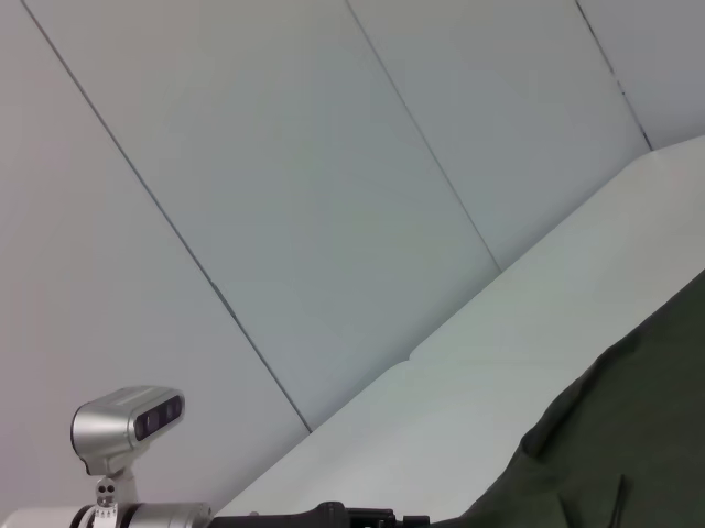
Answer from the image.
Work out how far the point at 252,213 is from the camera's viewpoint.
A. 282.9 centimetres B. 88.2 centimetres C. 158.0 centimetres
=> B
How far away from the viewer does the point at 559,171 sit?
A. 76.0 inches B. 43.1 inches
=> B
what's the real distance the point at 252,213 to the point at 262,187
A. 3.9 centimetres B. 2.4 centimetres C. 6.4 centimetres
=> A
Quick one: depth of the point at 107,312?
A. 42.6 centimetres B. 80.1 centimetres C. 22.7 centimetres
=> B
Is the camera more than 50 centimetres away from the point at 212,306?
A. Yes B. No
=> A
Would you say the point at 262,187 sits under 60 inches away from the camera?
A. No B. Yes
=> B
